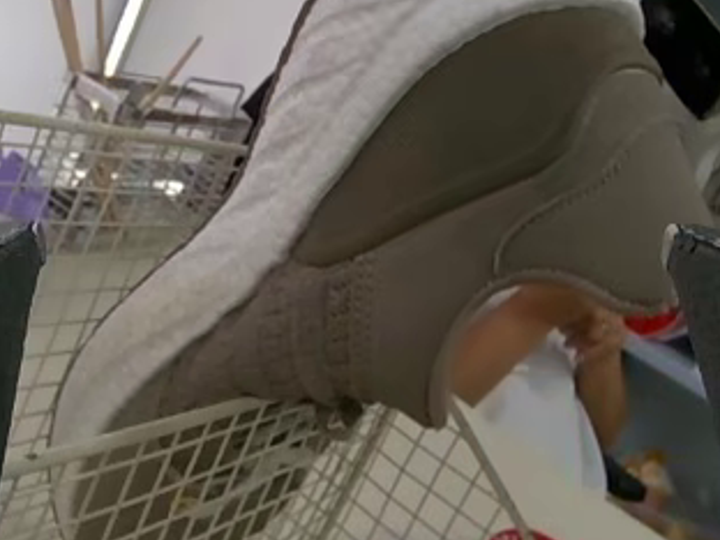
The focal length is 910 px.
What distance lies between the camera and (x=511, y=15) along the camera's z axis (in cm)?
21.6

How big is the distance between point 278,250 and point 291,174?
0.81 inches

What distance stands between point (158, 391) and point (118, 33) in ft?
2.637

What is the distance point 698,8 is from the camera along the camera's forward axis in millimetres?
295

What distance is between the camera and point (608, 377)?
119.2cm

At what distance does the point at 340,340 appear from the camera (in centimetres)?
24.3

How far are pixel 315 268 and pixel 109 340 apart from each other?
0.221 feet

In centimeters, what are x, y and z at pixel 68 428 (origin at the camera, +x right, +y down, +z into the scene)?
(-8.6, 4.7, 26.7)

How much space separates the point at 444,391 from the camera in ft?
0.806

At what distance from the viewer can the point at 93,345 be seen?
265mm

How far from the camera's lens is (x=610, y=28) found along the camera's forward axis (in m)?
0.220

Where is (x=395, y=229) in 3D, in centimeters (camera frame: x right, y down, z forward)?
(0.9, -1.1, 23.3)

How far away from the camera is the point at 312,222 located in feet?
0.781

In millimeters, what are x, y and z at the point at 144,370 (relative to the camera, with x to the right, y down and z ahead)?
(-61, 28, 256)

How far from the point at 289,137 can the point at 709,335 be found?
0.503ft

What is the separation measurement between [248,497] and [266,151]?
0.118 metres

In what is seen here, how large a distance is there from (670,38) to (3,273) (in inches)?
10.76

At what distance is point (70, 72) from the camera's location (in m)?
0.698
